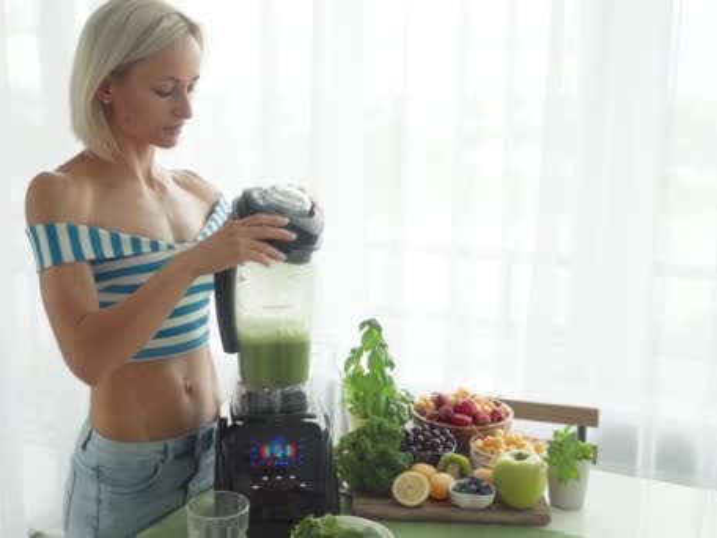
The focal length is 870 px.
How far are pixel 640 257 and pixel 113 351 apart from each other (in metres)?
1.39

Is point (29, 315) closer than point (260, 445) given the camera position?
No

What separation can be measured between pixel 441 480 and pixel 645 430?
984mm

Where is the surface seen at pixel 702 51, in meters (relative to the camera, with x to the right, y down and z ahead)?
(0.80, -0.51, 2.05)

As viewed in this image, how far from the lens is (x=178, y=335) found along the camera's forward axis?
148 centimetres

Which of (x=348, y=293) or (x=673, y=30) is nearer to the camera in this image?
(x=673, y=30)

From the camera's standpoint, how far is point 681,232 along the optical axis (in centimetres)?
213

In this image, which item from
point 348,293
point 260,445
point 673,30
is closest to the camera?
point 260,445

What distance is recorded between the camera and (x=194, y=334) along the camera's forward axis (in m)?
1.51

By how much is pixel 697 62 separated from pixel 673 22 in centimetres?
11

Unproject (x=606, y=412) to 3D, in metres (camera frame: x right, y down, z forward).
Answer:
(0.65, 0.38, 2.31)

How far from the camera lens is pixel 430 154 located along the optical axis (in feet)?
7.59

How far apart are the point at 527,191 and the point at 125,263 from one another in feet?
3.89

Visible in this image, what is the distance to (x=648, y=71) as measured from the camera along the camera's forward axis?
6.92 feet

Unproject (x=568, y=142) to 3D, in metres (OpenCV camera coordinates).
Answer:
(0.52, -0.32, 2.18)

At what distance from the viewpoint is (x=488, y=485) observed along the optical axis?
1427 millimetres

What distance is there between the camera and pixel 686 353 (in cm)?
218

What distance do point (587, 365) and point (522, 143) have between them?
1.97ft

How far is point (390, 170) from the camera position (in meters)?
2.34

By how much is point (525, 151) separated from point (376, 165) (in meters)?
0.40

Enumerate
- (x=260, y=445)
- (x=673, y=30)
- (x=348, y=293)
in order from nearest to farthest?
1. (x=260, y=445)
2. (x=673, y=30)
3. (x=348, y=293)

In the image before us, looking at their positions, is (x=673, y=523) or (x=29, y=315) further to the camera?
(x=29, y=315)

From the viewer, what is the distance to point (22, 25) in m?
2.65
